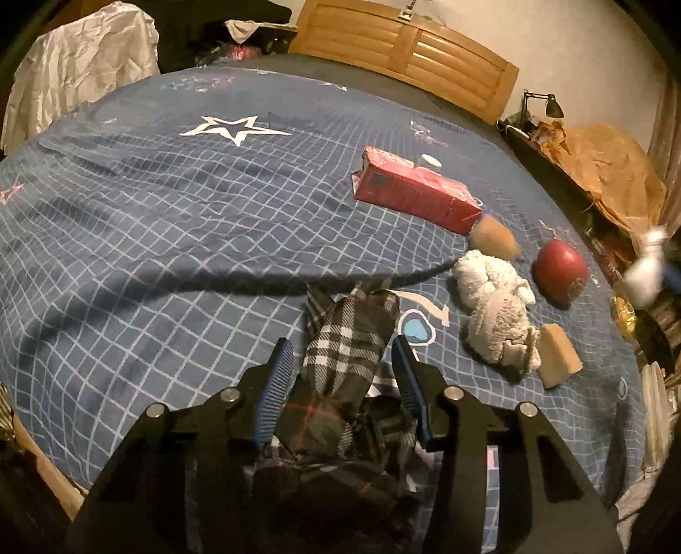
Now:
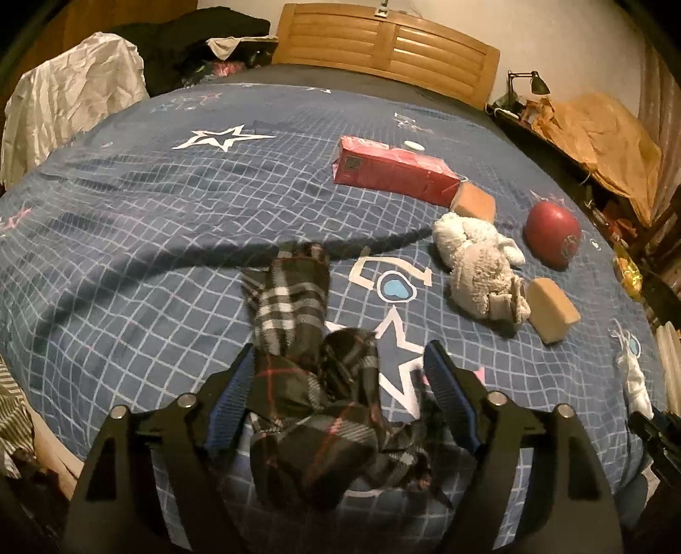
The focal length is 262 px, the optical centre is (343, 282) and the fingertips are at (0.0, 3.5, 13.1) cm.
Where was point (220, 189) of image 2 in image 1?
[230, 191]
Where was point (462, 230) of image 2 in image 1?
[484, 270]
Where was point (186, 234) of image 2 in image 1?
[194, 251]
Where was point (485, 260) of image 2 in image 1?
[508, 311]
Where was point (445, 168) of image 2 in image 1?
[467, 195]
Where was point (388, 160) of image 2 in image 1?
[414, 182]
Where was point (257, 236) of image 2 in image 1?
[274, 260]
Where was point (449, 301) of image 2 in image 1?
[464, 344]
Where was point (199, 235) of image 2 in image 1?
[210, 256]
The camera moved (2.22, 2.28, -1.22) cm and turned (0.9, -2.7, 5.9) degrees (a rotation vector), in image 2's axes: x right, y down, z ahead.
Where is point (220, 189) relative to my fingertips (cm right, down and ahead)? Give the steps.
Match in image 1: (230, 191)
Lens distortion: too large to triangulate
Depth ~ 21.2 cm
Right of the camera ~ -11.4 cm
Down from the camera ~ -8.6 cm
From the fingertips = (right, down, depth) - fingertips = (-11.4, -8.6, 21.2) - (0.0, 3.5, 13.1) = (-11.4, -12.1, 8.1) cm
Between the fingers? no
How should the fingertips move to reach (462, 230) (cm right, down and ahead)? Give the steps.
Match in image 1: (484, 270)
Lens distortion: too large to triangulate
Depth ~ 18.3 cm
Right of the camera ~ 9.0 cm
Down from the camera ~ -3.9 cm
From the fingertips = (right, down, depth) - fingertips = (9.0, -3.9, 18.3) - (0.0, 3.5, 13.1) = (9.0, -7.4, 5.2) cm
Between the fingers? no
